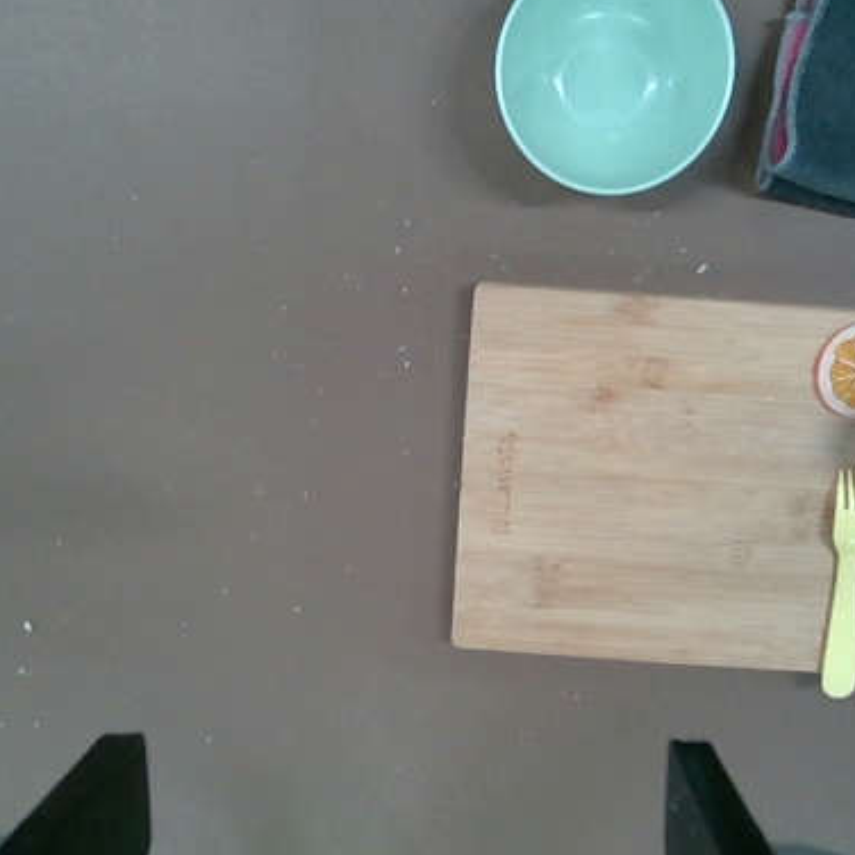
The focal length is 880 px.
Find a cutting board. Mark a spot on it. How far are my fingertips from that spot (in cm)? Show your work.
Where the fingertips would meet: pixel (416, 760), depth ≈ 16.4 cm
Cutting board: pixel (719, 478), depth ≈ 54.0 cm
Forward = object depth − fingertip depth = 54.0 − 16.4 = 37.6 cm
Right of the fingertips ≈ 16.1 cm
Down from the fingertips ≈ -3.6 cm
Total distance = √(forward² + right² + down²) = √(37.6² + 16.1² + (-3.6)²) = 41.1 cm
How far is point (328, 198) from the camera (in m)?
0.512
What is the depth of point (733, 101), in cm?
49.1
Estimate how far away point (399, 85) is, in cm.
49.3
